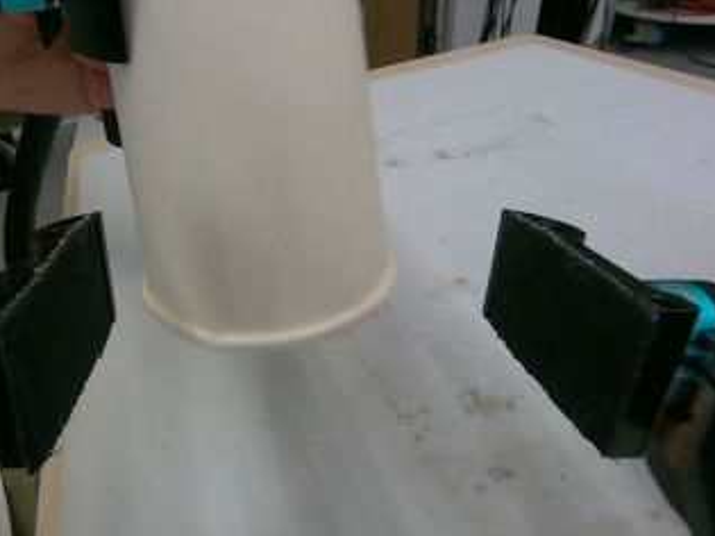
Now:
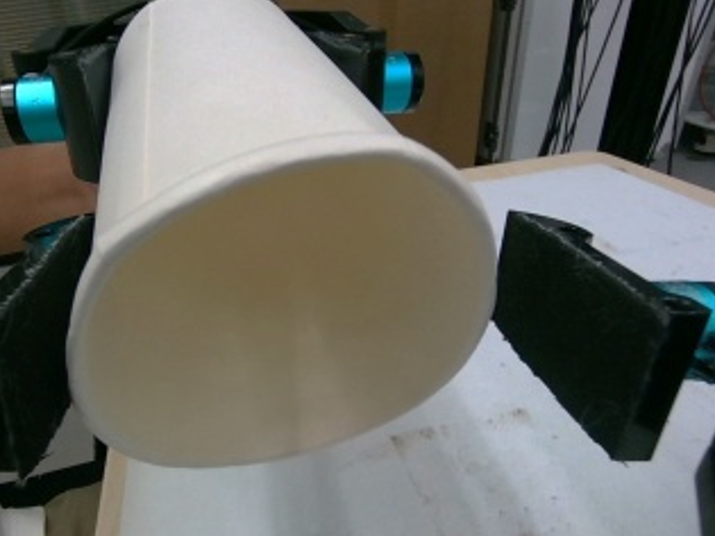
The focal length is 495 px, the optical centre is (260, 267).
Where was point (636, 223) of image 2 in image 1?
[570, 96]
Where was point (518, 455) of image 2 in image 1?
[461, 320]
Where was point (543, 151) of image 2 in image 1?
[483, 40]
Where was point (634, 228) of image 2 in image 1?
[568, 100]
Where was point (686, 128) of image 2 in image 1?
[617, 19]
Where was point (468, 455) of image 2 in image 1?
[413, 326]
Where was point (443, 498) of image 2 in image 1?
[390, 368]
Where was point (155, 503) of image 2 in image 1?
[100, 411]
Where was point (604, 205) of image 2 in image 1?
[540, 82]
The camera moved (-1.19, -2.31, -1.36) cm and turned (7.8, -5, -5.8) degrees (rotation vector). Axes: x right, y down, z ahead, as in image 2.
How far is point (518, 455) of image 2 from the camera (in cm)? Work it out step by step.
Same point in image 1: (461, 320)
Lens distortion: small
Corrected for the turn = (461, 320) rotated by (-7.8, 5, 5.8) degrees = (509, 417)
Shift in y = 417 - 455 = -38 px
Pixels from centre = 417 - 267 = 150 px
Depth = (focal length × move down - pixels from centre × move ahead) / shift = (495 × (-2.31) - 150 × (-1.36)) / (-38) = (-1143.45 - (-204)) / (-38) = -939.45 / (-38) = 24.7 cm
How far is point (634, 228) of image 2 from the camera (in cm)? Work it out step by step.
Same point in image 1: (568, 100)
Lens distortion: small
Corrected for the turn = (568, 100) rotated by (-7.8, 5, 5.8) degrees = (633, 199)
Shift in y = 199 - 228 = -29 px
Pixels from centre = 199 - 267 = -68 px
Depth = (focal length × move down - pixels from centre × move ahead) / shift = (495 × (-2.31) - (-68) × (-1.36)) / (-29) = (-1143.45 - 92.48) / (-29) = -1235.93 / (-29) = 42.6 cm
